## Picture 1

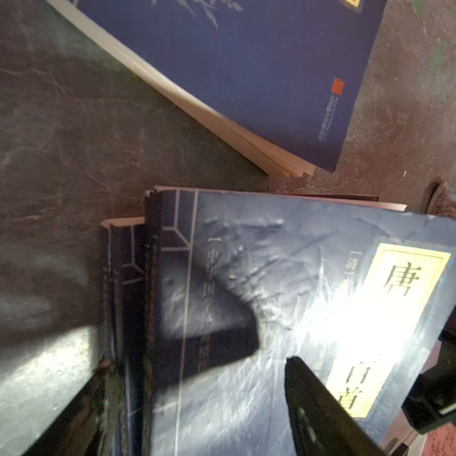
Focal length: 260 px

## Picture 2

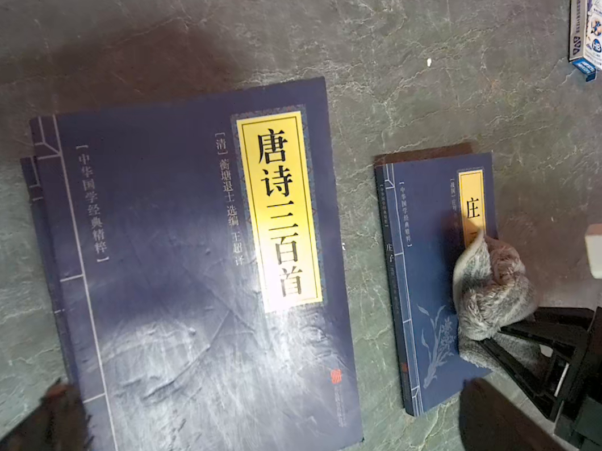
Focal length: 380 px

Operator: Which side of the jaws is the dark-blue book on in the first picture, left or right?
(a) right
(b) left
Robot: a
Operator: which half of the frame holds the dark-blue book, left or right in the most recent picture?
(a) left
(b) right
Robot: a
